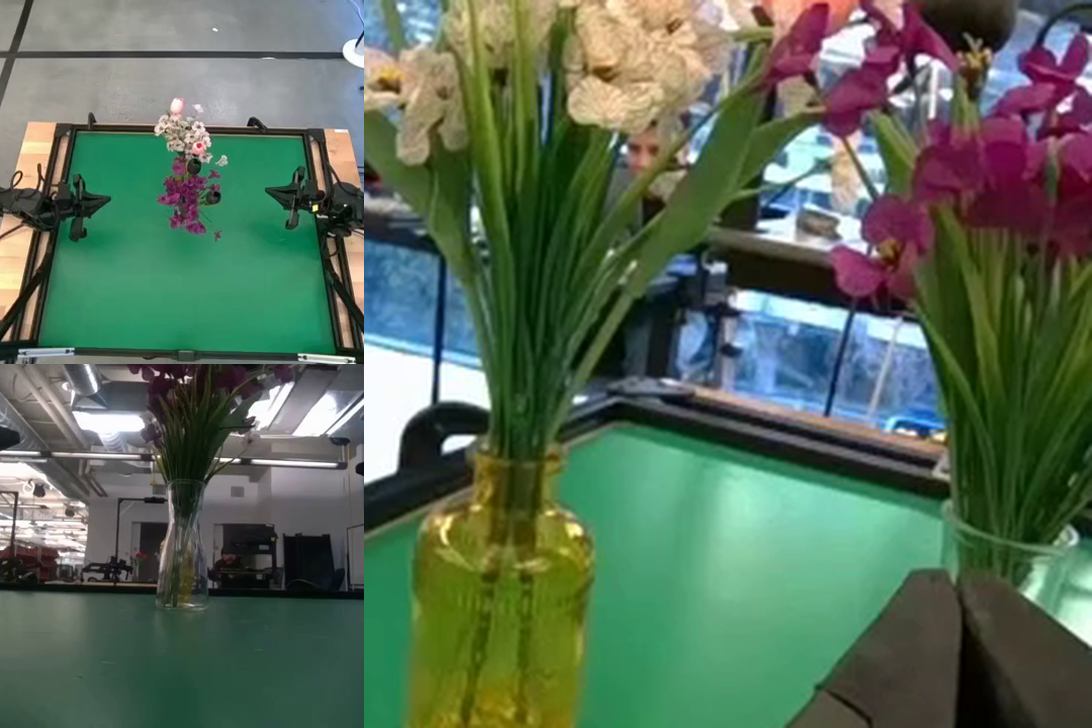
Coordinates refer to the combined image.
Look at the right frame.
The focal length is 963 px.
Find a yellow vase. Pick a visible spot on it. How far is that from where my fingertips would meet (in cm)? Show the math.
Where the fingertips would meet: pixel (953, 618), depth ≈ 11.0 cm
Yellow vase: pixel (498, 634), depth ≈ 34.0 cm
Forward = object depth − fingertip depth = 34.0 − 11.0 = 23.0 cm
Right of the fingertips ≈ -14.0 cm
Down from the fingertips ≈ 4.6 cm
Distance = √(forward² + right² + down²) = √(23.0² + (-14.0)² + 4.6²) = 27.3 cm
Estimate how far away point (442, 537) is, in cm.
33.9
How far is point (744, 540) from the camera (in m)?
0.633
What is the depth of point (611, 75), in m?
0.273
